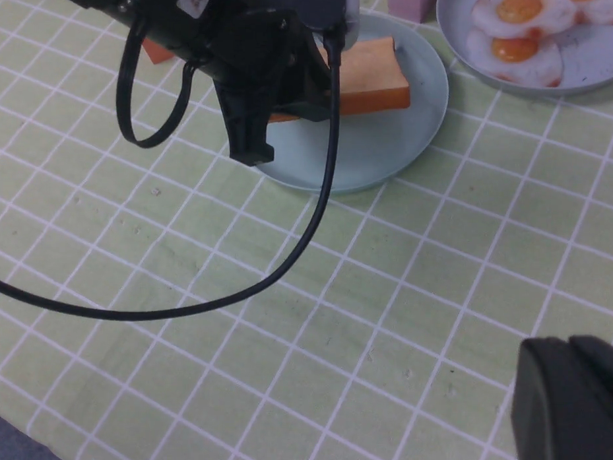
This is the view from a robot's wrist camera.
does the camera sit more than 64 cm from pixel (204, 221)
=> No
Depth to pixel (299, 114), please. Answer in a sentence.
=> The z-distance from the camera to pixel (299, 114) is 43.8 cm.
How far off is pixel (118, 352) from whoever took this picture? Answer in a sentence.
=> Pixel (118, 352) has a depth from the camera of 45.8 cm.
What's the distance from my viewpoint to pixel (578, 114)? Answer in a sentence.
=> The distance between the lens and pixel (578, 114) is 48.0 cm.
